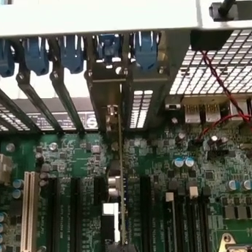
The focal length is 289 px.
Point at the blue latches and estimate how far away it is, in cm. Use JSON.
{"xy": [36, 54], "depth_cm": 15.6}
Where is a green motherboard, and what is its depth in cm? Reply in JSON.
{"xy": [231, 176], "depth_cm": 25.5}
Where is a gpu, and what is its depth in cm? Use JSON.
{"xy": [119, 176], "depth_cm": 19.6}
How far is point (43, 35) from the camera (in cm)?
13.1
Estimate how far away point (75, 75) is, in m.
0.168
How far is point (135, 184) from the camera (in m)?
0.259
